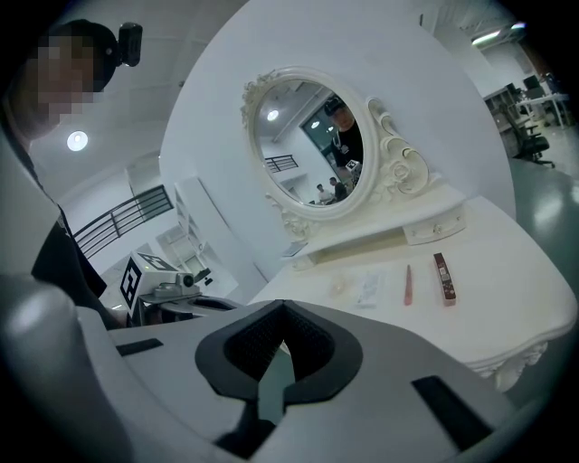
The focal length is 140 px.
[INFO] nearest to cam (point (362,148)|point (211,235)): point (362,148)
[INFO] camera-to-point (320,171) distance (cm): 53
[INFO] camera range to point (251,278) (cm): 126
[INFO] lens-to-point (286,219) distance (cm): 72
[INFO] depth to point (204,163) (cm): 100
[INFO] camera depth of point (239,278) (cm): 118
